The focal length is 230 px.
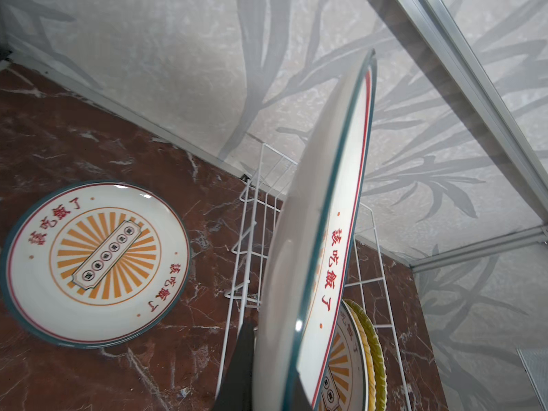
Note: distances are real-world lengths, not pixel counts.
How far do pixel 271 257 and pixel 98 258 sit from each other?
30.9 centimetres

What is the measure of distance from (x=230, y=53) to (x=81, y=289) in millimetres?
369

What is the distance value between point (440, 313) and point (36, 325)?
3.328 feet

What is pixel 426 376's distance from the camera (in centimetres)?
64.9

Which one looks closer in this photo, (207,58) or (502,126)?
(207,58)

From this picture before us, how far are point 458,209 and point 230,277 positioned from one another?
2.082ft

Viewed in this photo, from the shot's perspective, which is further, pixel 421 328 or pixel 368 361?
pixel 421 328

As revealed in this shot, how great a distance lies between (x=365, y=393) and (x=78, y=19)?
596 millimetres

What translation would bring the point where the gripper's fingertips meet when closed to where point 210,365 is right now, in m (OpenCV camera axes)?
(-0.089, 0.168, 0.238)

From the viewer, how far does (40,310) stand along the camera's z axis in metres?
0.233

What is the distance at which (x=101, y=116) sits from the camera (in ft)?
1.251

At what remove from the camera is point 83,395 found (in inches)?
9.63

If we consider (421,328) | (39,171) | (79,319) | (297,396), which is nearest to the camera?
(297,396)

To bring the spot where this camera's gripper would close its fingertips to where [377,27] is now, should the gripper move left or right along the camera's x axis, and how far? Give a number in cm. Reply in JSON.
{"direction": "right", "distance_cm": 14.8}

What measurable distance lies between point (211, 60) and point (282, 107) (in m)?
0.140

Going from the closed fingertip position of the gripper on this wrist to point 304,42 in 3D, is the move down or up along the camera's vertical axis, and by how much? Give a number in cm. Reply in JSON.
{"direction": "up", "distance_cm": 27.5}

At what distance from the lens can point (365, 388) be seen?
0.862ft

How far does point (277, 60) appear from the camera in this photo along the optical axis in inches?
14.30

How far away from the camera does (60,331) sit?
234 millimetres

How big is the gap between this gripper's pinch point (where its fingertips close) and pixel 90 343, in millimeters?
261

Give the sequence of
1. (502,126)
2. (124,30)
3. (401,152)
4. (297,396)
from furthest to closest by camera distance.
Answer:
(401,152) → (502,126) → (124,30) → (297,396)

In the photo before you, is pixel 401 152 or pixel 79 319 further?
pixel 401 152

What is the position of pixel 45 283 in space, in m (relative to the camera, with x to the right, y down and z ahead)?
(-0.258, 0.082, 0.248)

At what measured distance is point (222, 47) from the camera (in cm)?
35.0

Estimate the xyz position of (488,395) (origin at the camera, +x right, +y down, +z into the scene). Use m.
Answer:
(0.580, 0.481, 0.656)

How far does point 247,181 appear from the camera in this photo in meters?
0.540

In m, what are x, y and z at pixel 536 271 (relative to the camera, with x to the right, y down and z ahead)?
(0.720, 0.169, 0.673)
